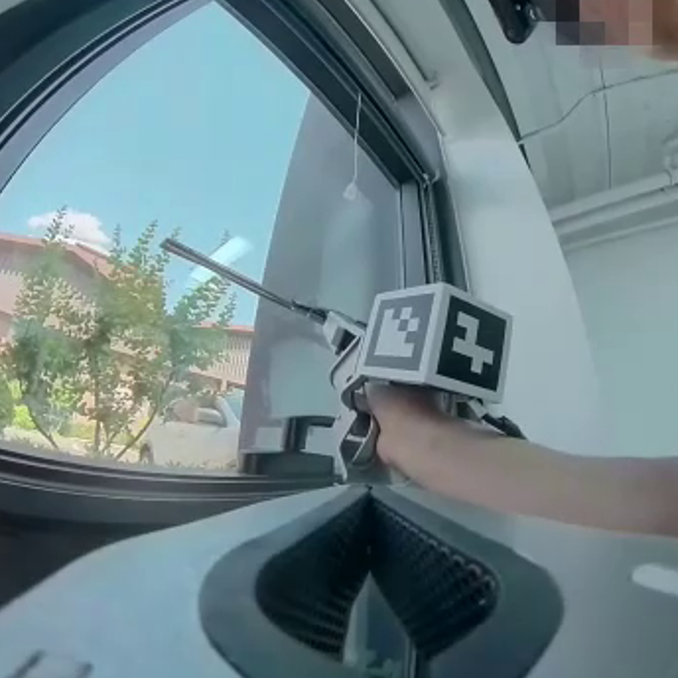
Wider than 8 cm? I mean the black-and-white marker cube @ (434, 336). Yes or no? No
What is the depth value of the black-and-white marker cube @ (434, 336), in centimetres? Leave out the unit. 17
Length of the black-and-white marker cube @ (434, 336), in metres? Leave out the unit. 0.10
